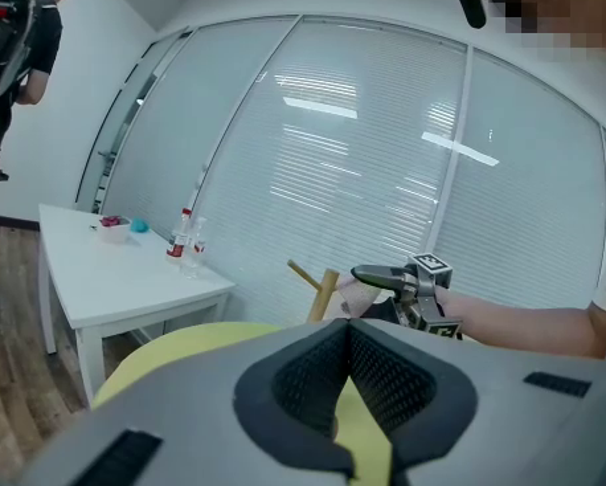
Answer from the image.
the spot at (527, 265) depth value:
53.0 centimeters
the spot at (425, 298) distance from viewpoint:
27.8 centimeters
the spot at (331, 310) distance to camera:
31.9 centimeters
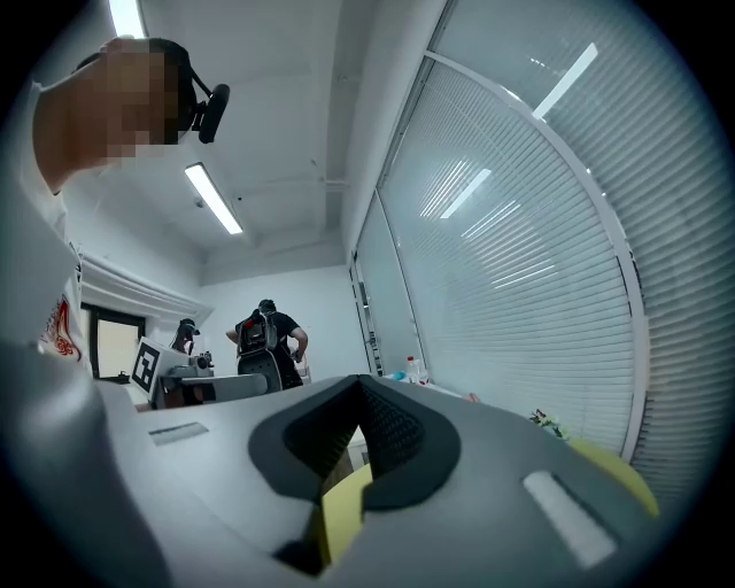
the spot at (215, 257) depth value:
290.8 centimeters
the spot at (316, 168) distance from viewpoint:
202.6 centimeters
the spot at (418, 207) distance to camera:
94.0 centimeters
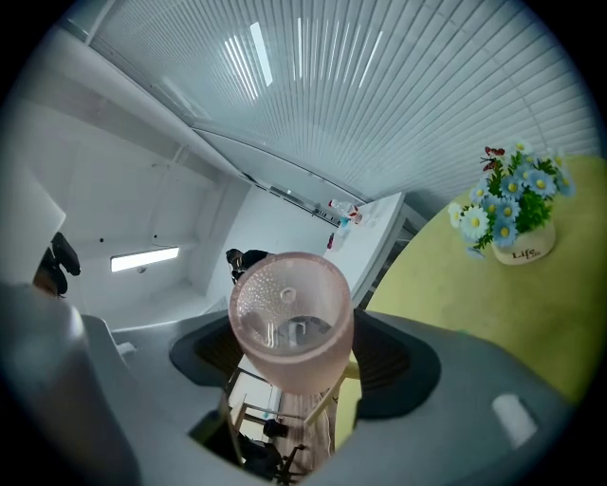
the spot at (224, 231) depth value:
308.1 centimeters
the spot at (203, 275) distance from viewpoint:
320.1 centimeters
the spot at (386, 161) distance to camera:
46.7 centimeters
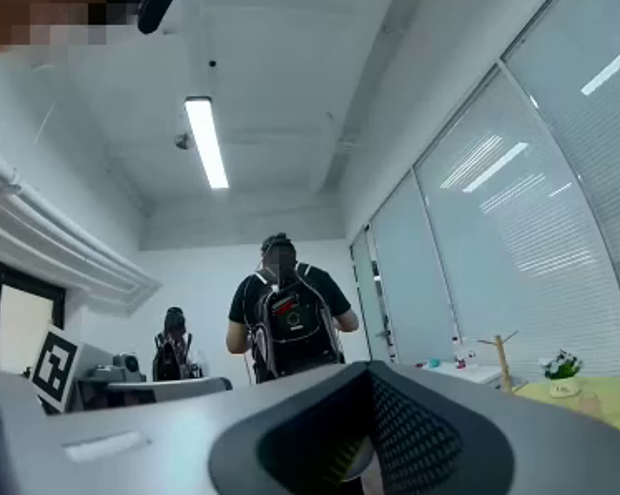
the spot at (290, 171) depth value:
368.6 centimeters
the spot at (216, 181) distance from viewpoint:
264.4 centimeters
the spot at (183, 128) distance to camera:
257.6 centimeters
